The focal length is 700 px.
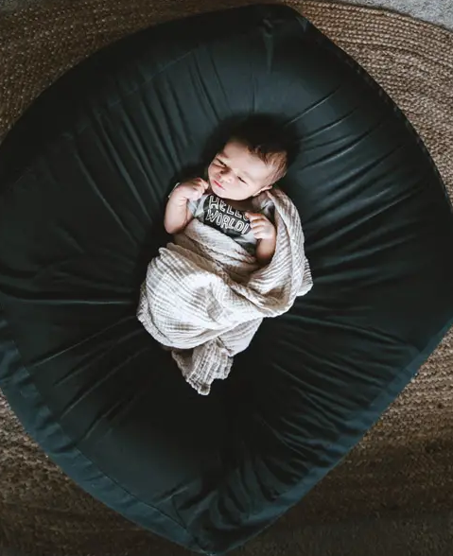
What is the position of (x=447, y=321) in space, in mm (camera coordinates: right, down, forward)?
(402, 78, 1277)

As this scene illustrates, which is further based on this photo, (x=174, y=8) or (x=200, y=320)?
(x=174, y=8)

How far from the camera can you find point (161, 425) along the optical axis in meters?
1.19

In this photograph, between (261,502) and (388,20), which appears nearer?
(261,502)

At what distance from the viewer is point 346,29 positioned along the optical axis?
152cm

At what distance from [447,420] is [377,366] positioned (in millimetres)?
389

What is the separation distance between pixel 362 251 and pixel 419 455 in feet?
1.72

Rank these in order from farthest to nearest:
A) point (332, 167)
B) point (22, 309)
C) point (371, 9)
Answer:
1. point (371, 9)
2. point (332, 167)
3. point (22, 309)

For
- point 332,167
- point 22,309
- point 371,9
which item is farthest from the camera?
point 371,9

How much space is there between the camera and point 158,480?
3.81 feet

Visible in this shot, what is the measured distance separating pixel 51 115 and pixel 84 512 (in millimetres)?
749

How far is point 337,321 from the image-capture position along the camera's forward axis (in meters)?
1.32

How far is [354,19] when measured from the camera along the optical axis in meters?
1.53

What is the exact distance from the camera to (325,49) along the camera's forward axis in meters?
1.19

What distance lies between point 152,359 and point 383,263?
46cm

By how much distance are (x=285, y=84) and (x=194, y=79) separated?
155 millimetres

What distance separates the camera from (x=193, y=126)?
123 centimetres

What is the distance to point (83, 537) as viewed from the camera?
1.34 meters

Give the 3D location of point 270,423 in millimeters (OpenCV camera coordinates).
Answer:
(80, 263, 1272)

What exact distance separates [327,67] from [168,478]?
74 cm

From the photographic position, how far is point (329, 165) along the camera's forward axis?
4.19ft

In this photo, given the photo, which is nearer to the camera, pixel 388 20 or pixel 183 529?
pixel 183 529

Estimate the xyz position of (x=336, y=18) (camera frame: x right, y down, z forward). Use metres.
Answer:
(0.24, -0.56, 1.52)
